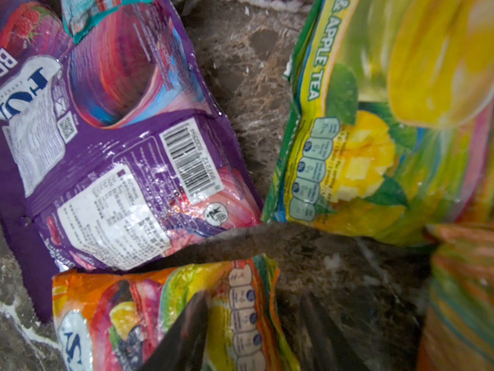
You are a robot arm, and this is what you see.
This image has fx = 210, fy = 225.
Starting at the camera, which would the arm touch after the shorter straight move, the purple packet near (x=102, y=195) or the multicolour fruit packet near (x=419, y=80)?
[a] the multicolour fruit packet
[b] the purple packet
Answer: [a]
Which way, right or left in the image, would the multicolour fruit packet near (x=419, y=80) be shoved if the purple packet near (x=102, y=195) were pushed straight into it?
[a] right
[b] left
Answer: [a]
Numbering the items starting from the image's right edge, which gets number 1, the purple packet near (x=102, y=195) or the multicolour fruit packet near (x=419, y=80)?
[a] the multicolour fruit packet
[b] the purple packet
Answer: [a]
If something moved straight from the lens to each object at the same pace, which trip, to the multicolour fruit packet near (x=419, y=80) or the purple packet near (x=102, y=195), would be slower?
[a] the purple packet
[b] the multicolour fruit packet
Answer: [a]
